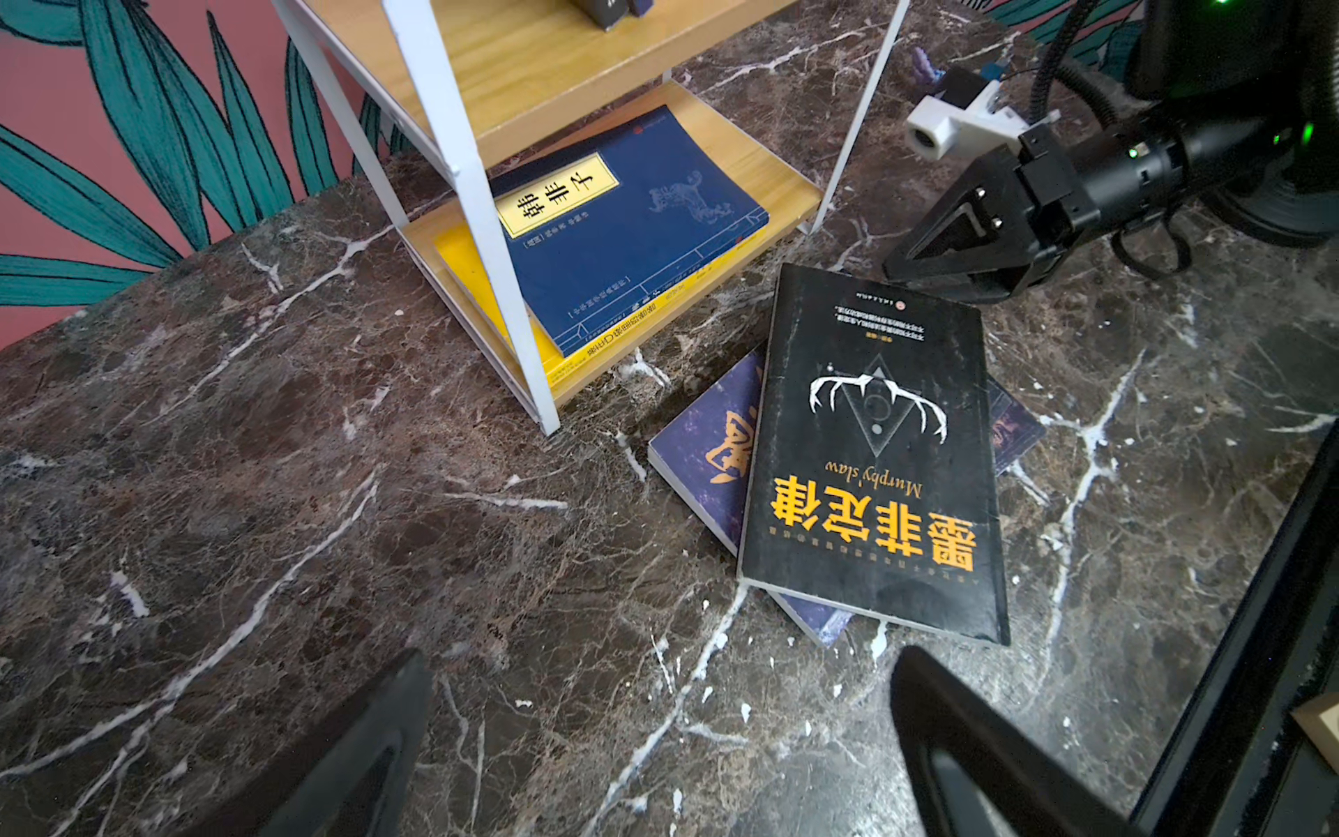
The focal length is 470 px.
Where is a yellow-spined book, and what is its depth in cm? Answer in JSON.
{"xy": [457, 251], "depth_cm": 34.0}
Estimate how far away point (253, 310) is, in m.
0.385
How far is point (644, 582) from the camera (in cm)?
29.7
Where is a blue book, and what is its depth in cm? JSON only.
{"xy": [621, 213], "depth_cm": 34.4}
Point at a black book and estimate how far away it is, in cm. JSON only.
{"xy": [872, 518], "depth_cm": 27.4}
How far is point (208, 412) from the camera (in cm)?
34.5
